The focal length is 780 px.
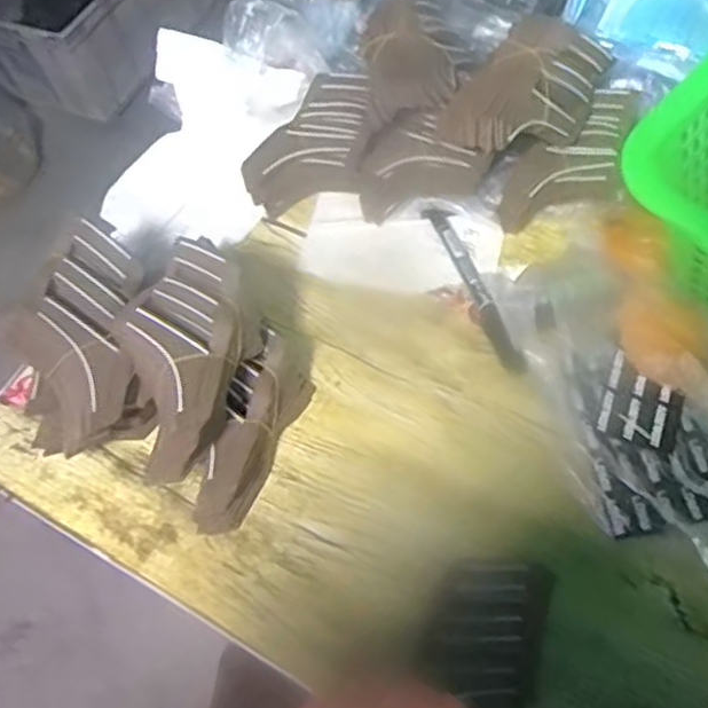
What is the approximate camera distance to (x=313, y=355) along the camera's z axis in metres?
0.48

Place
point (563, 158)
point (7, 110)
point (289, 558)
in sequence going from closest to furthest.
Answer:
point (289, 558), point (563, 158), point (7, 110)

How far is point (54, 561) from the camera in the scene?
116.4cm

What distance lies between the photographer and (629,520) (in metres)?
0.41

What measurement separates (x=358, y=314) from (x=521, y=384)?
112 mm

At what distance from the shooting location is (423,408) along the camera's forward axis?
46.0cm

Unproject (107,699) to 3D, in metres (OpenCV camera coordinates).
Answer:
(-0.327, 0.458, 1.064)

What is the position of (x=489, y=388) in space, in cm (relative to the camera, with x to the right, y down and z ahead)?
(8.0, 2.0, 45.8)

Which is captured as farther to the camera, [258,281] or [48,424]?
[258,281]

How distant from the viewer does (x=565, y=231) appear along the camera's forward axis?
1.656ft

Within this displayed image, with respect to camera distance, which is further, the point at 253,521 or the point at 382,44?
the point at 382,44

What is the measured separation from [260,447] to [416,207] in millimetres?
189

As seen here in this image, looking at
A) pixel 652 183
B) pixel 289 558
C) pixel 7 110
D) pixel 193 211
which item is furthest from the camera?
pixel 7 110

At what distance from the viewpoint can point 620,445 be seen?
0.43 m

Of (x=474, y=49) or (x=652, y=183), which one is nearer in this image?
(x=652, y=183)

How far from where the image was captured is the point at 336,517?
1.423 feet

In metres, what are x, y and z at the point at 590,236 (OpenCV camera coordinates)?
(0.153, -0.076, 0.499)

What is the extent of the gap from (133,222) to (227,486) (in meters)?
0.22

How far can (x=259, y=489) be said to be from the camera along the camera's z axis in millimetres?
441

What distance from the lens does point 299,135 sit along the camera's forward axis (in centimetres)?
50.2

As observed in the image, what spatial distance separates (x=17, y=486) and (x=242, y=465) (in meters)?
0.14

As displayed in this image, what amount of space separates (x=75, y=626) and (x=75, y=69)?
101.1 cm

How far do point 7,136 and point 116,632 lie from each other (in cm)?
94.2
